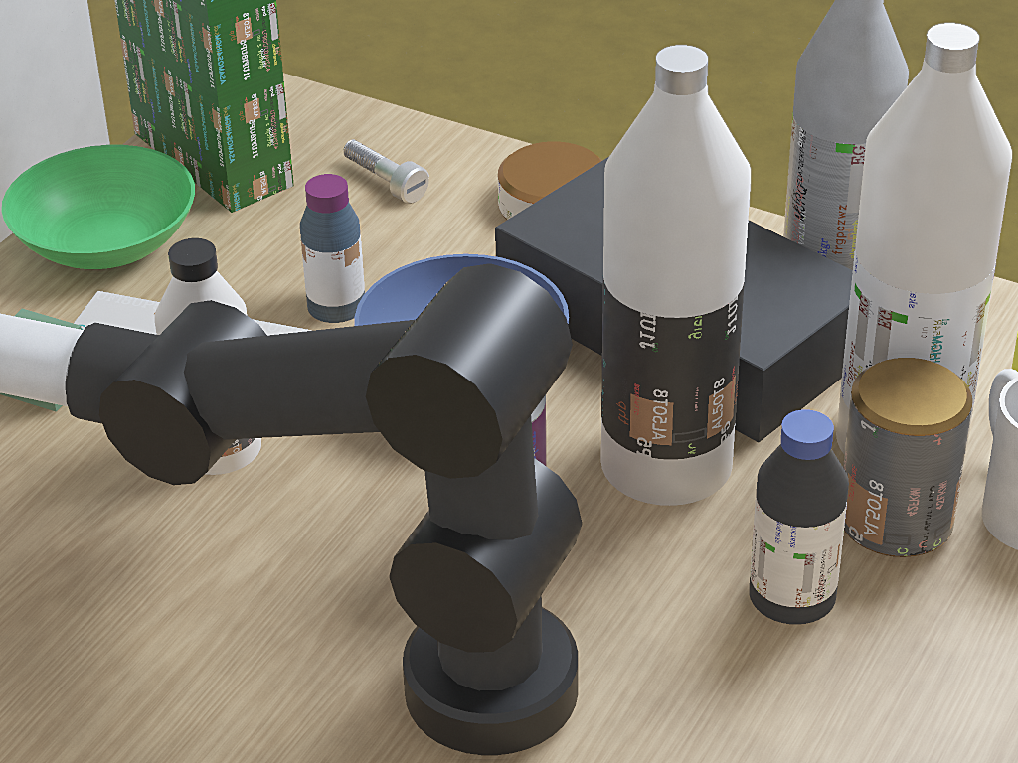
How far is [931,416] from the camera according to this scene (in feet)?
4.326

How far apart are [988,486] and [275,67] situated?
62.7 centimetres

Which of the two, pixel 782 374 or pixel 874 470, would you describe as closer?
pixel 874 470

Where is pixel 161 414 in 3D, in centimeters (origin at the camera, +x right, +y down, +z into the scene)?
(-20.6, 2.0, 128.9)

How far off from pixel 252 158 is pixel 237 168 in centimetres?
1.4

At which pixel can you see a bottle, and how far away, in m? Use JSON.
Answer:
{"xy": [331, 250], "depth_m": 1.541}

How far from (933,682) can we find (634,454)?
24.2 centimetres

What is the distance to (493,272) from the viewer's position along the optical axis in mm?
1146

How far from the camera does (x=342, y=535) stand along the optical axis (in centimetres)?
140.6

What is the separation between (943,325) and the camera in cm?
135.6

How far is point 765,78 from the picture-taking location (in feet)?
11.255

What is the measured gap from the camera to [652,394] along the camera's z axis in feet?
4.484

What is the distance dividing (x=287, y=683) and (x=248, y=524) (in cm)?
14.5

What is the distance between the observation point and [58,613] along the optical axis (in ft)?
4.449

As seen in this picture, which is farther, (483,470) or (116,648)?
(116,648)

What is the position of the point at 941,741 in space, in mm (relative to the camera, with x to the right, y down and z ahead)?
(251, 209, 1263)

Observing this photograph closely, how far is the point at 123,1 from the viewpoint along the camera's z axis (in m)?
1.691

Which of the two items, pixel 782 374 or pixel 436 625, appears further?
pixel 782 374
